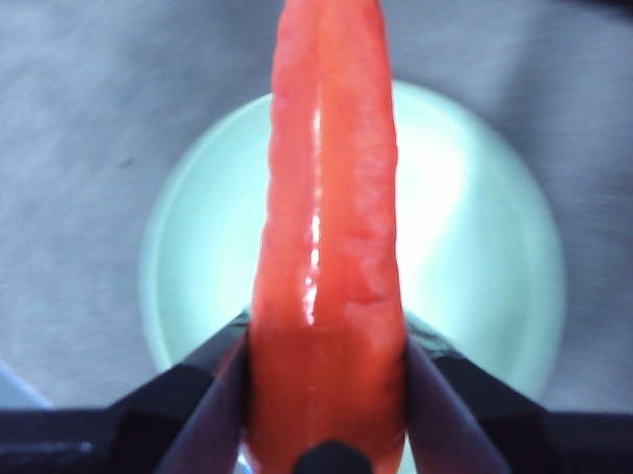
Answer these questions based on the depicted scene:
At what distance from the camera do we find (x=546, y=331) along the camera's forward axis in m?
0.22

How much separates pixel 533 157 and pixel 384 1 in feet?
0.41

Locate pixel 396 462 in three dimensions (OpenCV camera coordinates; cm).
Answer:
(1.8, 5.0, 10.4)

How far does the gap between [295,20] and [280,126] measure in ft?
0.09

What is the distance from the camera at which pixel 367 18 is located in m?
0.11

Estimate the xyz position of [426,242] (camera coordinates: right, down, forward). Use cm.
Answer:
(5.7, 0.3, 24.0)

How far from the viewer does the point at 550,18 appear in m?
0.25

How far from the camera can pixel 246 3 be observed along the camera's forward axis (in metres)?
0.30

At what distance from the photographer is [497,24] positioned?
253mm

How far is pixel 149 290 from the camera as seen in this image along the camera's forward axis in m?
0.28

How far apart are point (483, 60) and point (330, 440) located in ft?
0.74

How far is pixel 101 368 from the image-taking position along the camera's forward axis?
28.4cm

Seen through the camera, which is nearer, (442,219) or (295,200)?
(295,200)

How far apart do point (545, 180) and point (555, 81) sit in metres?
0.05

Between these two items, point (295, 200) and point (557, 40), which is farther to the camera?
point (557, 40)

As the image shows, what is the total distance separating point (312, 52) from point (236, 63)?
203 mm

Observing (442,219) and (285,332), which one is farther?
(442,219)

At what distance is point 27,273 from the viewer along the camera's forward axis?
12.24 inches

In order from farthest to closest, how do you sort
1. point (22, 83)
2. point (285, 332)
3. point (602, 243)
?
point (22, 83), point (602, 243), point (285, 332)

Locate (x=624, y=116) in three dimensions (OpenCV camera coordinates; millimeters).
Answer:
(151, -59, 227)

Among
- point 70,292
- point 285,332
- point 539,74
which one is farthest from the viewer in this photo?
point 70,292

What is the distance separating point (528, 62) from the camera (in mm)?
245

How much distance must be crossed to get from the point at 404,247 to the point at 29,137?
0.890ft
